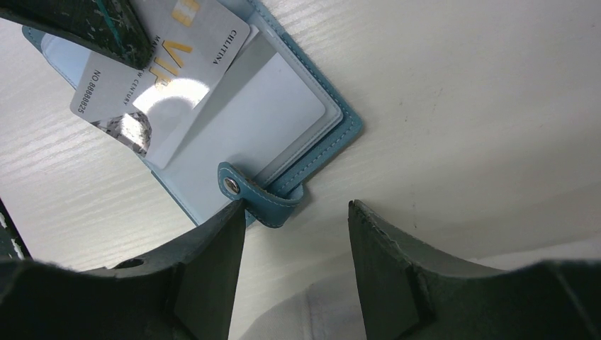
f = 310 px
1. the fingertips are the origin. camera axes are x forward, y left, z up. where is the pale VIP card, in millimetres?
(2, 76, 50)
